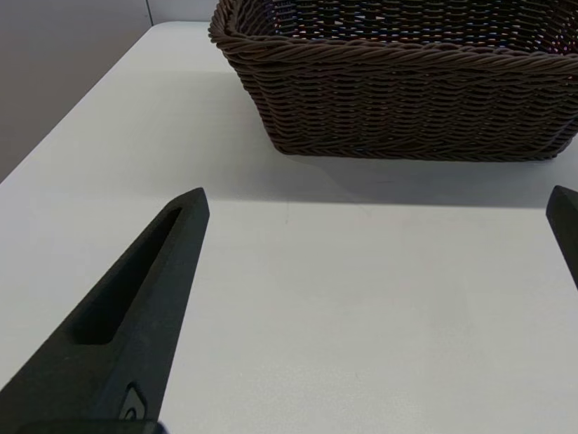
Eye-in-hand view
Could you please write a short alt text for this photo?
A gripper's two dark fingers reach over a white tabletop towards a brown woven basket.

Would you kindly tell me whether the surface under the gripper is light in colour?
Yes, the surface is white or off-white.

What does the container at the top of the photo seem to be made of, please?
Woven wicker or rattan-like strands

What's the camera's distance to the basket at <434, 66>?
about 26.0 cm

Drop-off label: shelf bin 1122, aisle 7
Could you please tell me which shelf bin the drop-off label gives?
Shelf bin 1122

